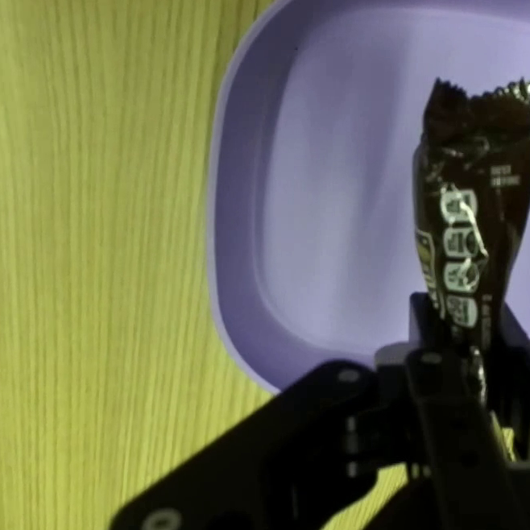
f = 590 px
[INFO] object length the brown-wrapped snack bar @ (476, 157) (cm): 5.3
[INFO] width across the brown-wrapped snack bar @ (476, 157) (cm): 2.6
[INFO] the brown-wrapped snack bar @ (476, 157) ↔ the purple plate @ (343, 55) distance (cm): 11.8
